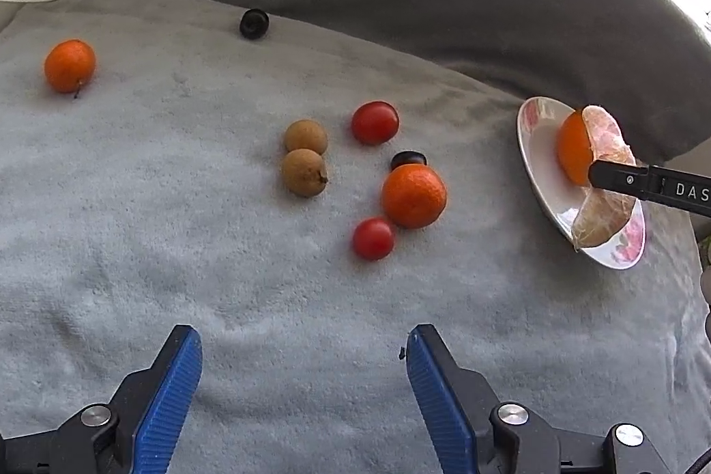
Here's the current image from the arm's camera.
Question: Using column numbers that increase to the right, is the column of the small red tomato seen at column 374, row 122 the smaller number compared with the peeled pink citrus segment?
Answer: yes

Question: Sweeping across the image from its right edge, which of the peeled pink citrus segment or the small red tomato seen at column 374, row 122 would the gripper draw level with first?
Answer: the peeled pink citrus segment

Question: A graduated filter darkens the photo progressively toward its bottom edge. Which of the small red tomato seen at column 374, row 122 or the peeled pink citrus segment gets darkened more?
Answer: the peeled pink citrus segment

